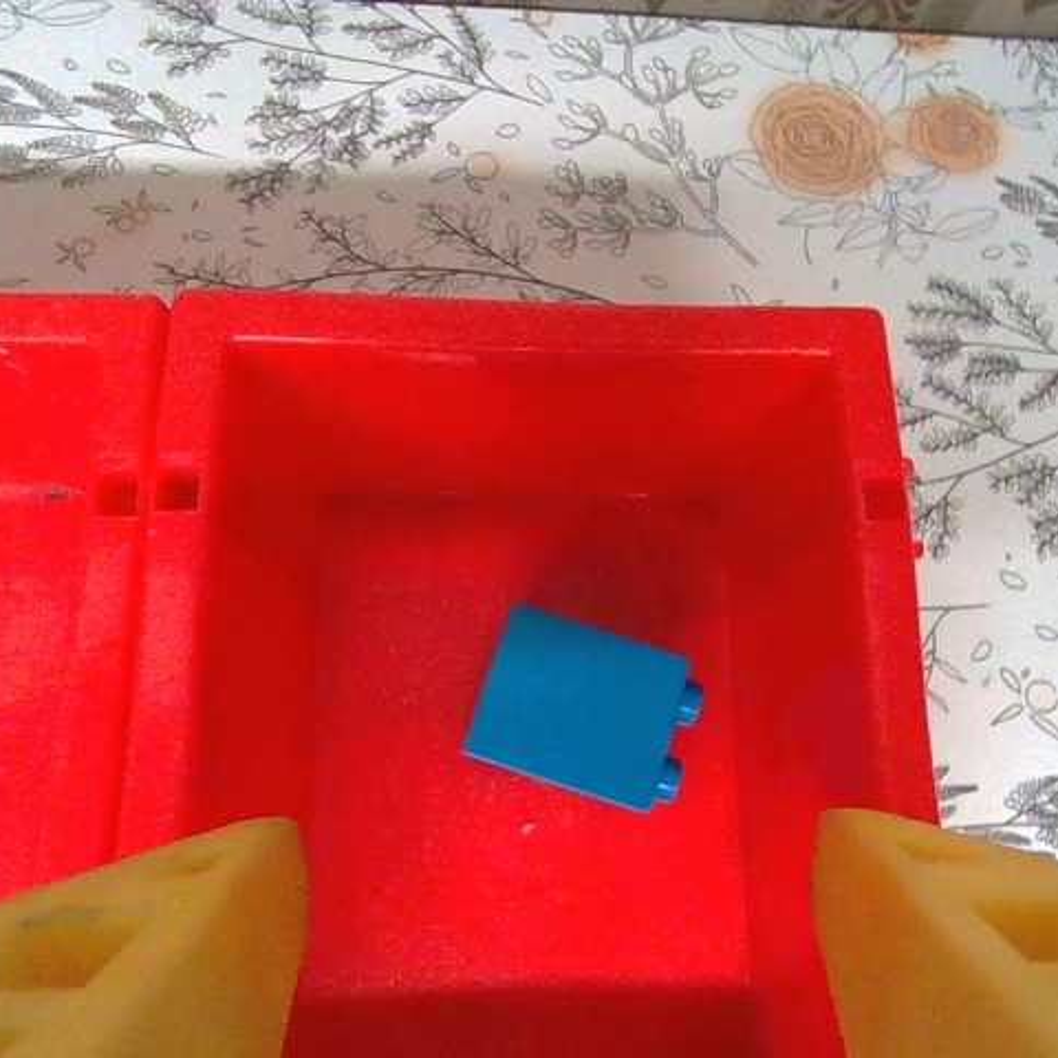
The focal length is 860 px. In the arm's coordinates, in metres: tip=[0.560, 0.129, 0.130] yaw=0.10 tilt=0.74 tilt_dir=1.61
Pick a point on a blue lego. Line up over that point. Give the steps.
Blue lego: pixel (580, 706)
Spot straight below the gripper: (533, 826)
Gap right in the picture: about 0.008 m
Gap up in the picture: about 0.023 m
Picture right, in the arm's axes = (cos(yaw), sin(yaw)) = (cos(0.10), sin(0.10)) = (0.995, 0.100)
Picture up, in the arm's axes = (-sin(yaw), cos(yaw)) = (-0.100, 0.995)
Move = gap right * picture right + gap up * picture up = 0.008 * (0.995, 0.100) + 0.023 * (-0.100, 0.995) = (0.006, 0.024) m
Target = tip + move = (0.560, 0.129) + (0.006, 0.024) = (0.566, 0.153) m
Distance to move = sqrt(0.006^2 + 0.024^2) = 0.025 m
Lined up already (within 0.02 m)? 0.025 >= 0.02, so no
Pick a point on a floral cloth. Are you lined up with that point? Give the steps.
Floral cloth: pixel (1037, 203)
Spot straight below the gripper: (533, 826)
Gap right in the picture: about 0.148 m
Gap up in the picture: about 0.167 m
Picture right, in the arm's axes = (cos(yaw), sin(yaw)) = (cos(0.10), sin(0.10)) = (0.995, 0.100)
Picture up, in the arm's axes = (-sin(yaw), cos(yaw)) = (-0.100, 0.995)
Move = gap right * picture right + gap up * picture up = 0.148 * (0.995, 0.100) + 0.167 * (-0.100, 0.995) = (0.131, 0.181) m
Target = tip + move = (0.560, 0.129) + (0.131, 0.181) = (0.691, 0.310) m
Distance to move = sqrt(0.131^2 + 0.181^2) = 0.223 m
Lined up (within 0.02 m)? 0.223 >= 0.02, so no
